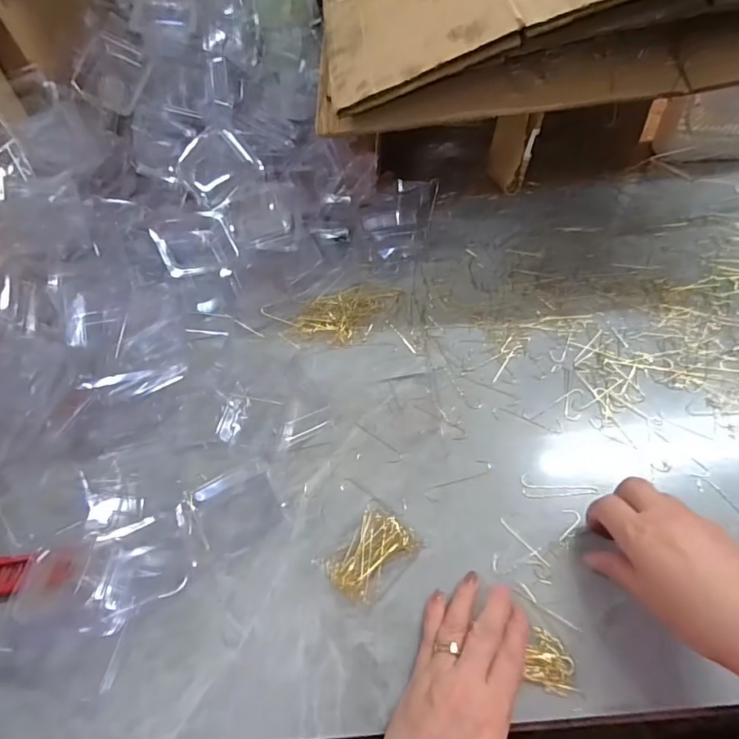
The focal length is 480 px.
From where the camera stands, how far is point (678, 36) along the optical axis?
1.497 ft

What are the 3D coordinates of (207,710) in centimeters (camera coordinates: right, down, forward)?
(-11.5, 24.1, 34.2)

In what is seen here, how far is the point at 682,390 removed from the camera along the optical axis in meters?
0.466

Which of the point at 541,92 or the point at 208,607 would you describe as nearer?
the point at 208,607

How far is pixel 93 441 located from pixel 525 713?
0.432 m

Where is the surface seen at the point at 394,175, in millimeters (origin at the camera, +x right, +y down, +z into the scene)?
(36, -282, 701)

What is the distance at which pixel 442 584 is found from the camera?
0.371 metres

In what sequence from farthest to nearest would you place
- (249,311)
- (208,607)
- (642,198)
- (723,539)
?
(642,198)
(249,311)
(208,607)
(723,539)

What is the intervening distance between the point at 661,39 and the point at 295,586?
0.597 m

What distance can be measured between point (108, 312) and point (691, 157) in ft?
2.714

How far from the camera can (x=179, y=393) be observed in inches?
19.42

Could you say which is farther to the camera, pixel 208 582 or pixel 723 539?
pixel 208 582

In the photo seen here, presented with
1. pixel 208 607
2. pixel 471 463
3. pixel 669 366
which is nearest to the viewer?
pixel 208 607

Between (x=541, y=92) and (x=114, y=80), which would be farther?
(x=114, y=80)

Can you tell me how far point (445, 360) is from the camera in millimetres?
511

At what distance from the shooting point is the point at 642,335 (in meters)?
0.510

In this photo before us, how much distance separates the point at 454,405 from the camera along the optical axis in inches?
18.71

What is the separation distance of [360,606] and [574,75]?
20.13 inches

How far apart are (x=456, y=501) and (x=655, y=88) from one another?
1.359 feet

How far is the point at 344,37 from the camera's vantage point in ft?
1.670

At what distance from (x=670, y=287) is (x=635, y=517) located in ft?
1.092

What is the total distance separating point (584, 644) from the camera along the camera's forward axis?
0.340m

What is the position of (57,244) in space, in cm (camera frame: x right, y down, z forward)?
(-33.2, -13.4, 51.5)
